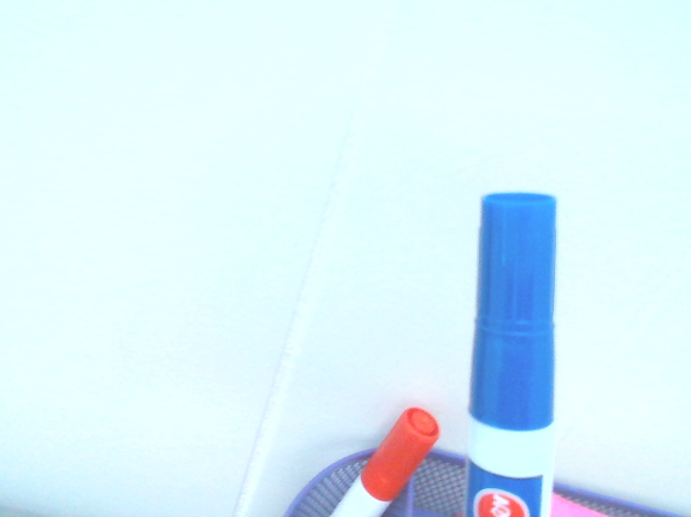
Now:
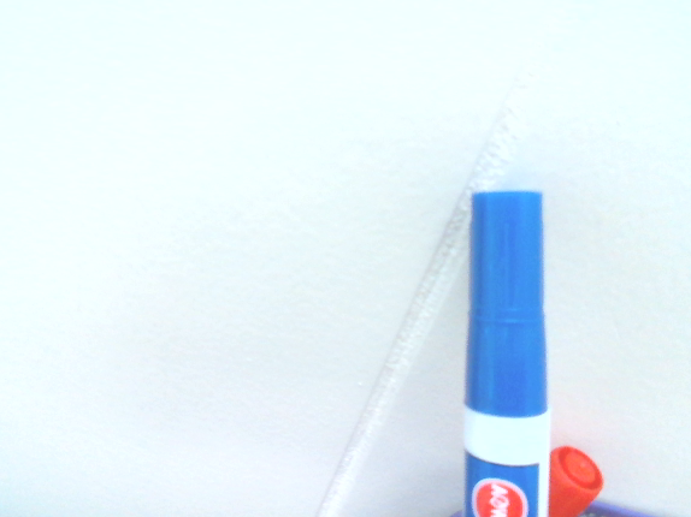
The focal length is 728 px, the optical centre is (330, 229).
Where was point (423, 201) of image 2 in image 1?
[299, 235]
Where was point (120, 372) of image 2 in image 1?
[90, 361]
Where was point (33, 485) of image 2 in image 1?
[22, 453]
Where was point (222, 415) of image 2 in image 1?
[167, 392]
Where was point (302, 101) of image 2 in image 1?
[212, 169]
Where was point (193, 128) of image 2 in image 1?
[138, 186]
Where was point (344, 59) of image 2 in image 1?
[238, 143]
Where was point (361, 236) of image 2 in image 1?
[260, 259]
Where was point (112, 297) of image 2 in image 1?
[83, 305]
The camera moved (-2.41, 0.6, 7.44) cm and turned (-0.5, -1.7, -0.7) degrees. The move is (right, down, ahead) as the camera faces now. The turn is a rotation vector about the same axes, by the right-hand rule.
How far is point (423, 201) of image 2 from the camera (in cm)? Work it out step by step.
In image 1: (299, 235)
Lens distortion: small
Without the rotation = (299, 235) rotated by (0.5, 1.7, 0.7) degrees = (321, 228)
Shift in x = 321 - 423 = -102 px
Pixels from centre = 321 - 330 = -9 px
Depth = (focal length × move right - pixels from centre × move ahead) / shift = (728 × (-2.41) - (-9) × 7.44) / (-102) = (-1754.48 - (-66.96)) / (-102) = -1687.52 / (-102) = 16.5 cm
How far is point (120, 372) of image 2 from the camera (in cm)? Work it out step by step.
In image 1: (90, 361)
Lens distortion: small
Without the rotation = (90, 361) rotated by (0.5, 1.7, 0.7) degrees = (113, 350)
Shift in y = 350 - 372 = -22 px
Pixels from centre = 350 - 229 = 121 px
Depth = (focal length × move down - pixels from centre × move ahead) / shift = (728 × 0.6 - 121 × 7.44) / (-22) = (436.8 - 900.24) / (-22) = -463.44 / (-22) = 21.1 cm
